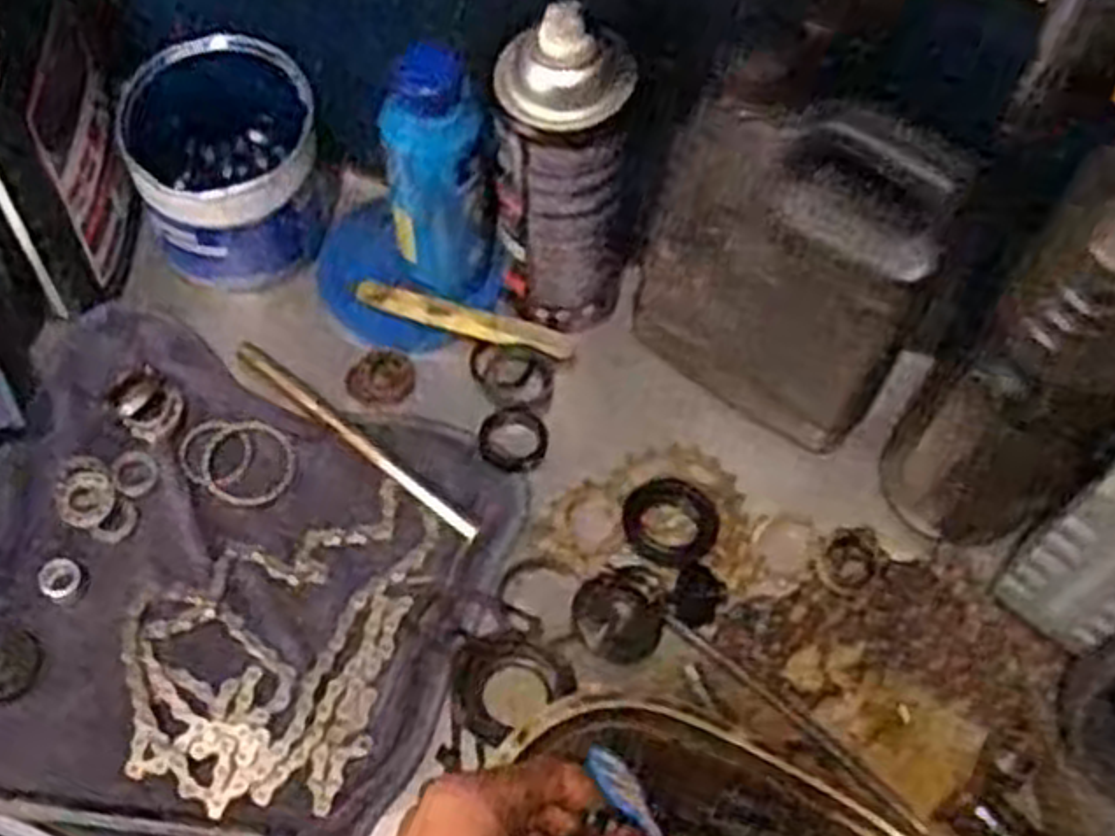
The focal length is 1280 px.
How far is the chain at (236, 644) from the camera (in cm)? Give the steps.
Opposite edges: (120, 654), (412, 654)
Physical span: about 14.5 cm
Span in pixels = 412 - 120 = 292 px
Depth = focal length * physical span / span in pixels = 1280 * 14.5 / 292 = 63.6 cm
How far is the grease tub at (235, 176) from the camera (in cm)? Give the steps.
Opposite edges: (223, 32), (223, 290)
Physical span: about 14.2 cm
Span in pixels = 290 - 32 = 258 px
Depth = focal length * physical span / span in pixels = 1280 * 14.2 / 258 = 70.4 cm
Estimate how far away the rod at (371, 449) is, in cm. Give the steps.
Opposite edges: (237, 349), (478, 534)
Physical span: about 16.3 cm
Span in pixels = sqrt((478 - 237)^2 + (534 - 349)^2) = 304 px
Depth = focal length * physical span / span in pixels = 1280 * 16.3 / 304 = 68.6 cm
